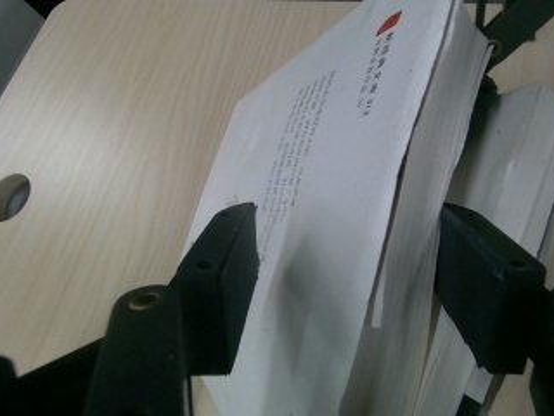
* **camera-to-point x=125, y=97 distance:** 38.7 centimetres
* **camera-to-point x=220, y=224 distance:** 9.3 centimetres
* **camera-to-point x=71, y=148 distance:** 38.3 centimetres
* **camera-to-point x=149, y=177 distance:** 34.2 centimetres
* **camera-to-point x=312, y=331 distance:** 9.9 centimetres
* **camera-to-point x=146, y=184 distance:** 34.1 centimetres
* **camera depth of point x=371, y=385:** 8.6 centimetres
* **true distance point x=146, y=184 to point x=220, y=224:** 26.9 centimetres
